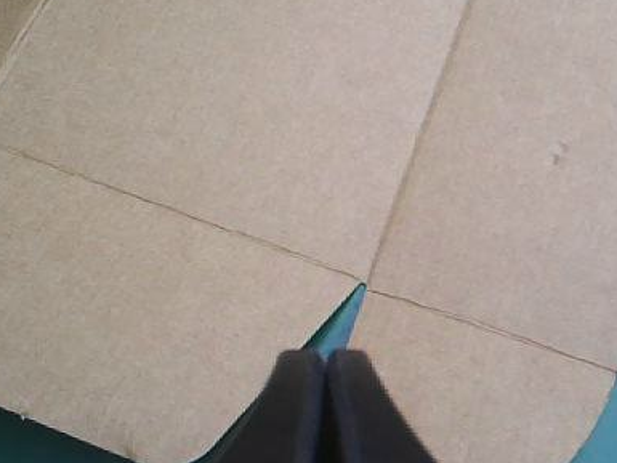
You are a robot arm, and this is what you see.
depth to the spot at pixel 356,460	8.8 cm
the spot at pixel 297,457 distance from viewpoint	8.8 cm
the spot at pixel 367,388 distance from viewpoint	10.6 cm
the spot at pixel 409,442 distance from lens	9.3 cm
distance between the spot at pixel 356,460 and the spot at pixel 297,457	0.7 cm
